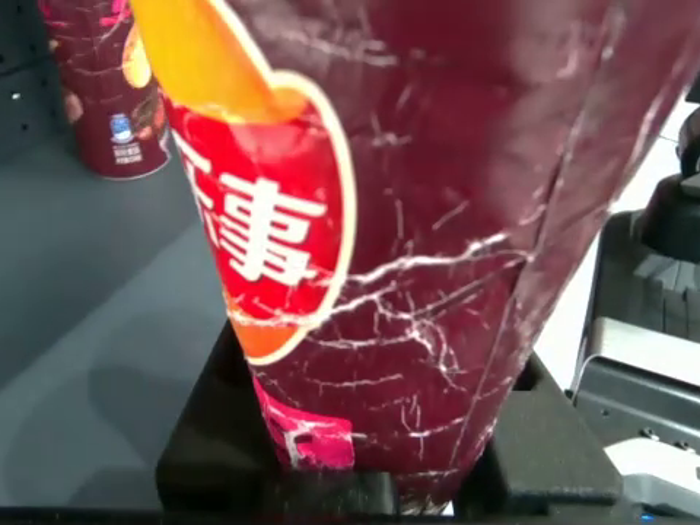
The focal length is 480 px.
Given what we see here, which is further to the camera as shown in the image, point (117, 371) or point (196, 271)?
point (196, 271)

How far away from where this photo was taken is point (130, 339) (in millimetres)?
244

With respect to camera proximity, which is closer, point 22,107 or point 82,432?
point 82,432

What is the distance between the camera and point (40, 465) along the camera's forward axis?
0.193 metres

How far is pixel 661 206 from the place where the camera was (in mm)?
521

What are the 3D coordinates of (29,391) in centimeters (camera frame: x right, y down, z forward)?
(-15.2, 6.1, 21.5)

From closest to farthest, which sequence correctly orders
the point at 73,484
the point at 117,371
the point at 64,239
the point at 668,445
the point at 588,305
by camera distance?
the point at 73,484 < the point at 117,371 < the point at 64,239 < the point at 668,445 < the point at 588,305

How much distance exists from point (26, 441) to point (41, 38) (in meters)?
0.273

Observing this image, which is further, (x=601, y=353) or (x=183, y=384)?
(x=601, y=353)

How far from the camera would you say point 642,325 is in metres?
0.473

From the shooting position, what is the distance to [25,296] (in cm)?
25.1

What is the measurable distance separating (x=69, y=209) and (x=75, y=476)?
0.594ft

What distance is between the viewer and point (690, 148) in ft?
1.519

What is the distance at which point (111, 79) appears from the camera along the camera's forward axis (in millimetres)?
286

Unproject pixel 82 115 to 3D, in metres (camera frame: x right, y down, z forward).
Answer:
(-0.174, -0.095, 0.301)

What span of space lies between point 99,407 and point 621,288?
1.640 feet

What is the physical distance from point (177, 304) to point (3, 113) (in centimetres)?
19.4

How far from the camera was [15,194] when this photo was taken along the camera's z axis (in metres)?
0.305

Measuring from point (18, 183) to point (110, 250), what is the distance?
0.317 feet

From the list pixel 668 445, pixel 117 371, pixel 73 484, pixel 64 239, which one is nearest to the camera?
pixel 73 484

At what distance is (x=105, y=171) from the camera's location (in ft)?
1.076

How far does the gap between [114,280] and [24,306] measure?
4.8 centimetres

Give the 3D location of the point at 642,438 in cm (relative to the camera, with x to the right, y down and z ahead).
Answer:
(24.3, 14.7, 41.1)
